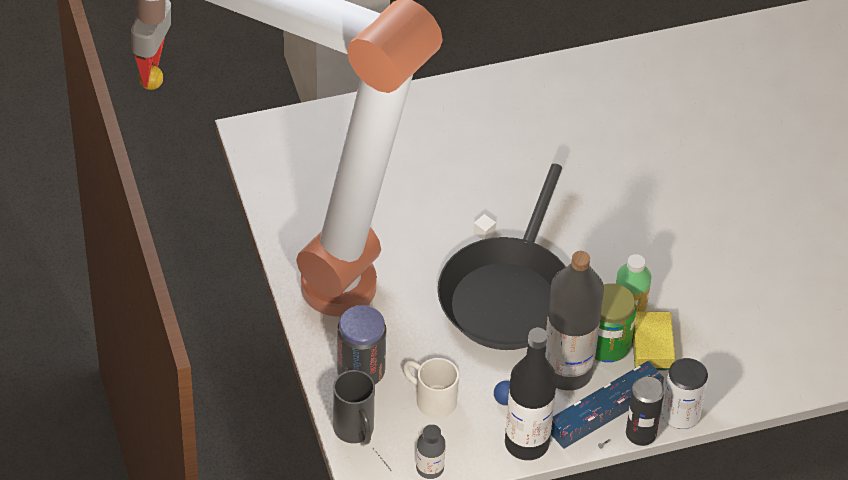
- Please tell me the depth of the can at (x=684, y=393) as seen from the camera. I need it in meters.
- Approximately 4.41 meters.
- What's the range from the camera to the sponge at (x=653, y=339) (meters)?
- I'd estimate 4.57 meters.
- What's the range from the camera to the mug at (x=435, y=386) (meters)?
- It's 4.53 meters away.
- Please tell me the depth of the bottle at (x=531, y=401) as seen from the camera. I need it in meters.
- About 4.31 meters.
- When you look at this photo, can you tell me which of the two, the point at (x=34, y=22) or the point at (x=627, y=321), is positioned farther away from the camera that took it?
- That would be the point at (x=34, y=22).
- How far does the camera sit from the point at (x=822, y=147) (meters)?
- It's 4.90 meters away.
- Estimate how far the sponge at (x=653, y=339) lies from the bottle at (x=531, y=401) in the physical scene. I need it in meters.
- approx 0.35 meters
